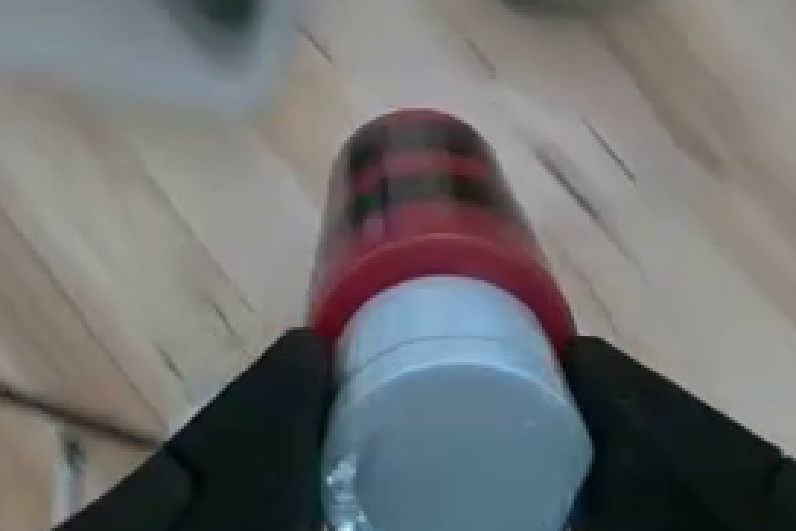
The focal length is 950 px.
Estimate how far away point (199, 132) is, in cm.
37.2
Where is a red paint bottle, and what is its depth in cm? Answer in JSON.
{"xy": [456, 439], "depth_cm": 8.7}
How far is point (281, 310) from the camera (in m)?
0.361
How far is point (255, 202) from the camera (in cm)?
36.7
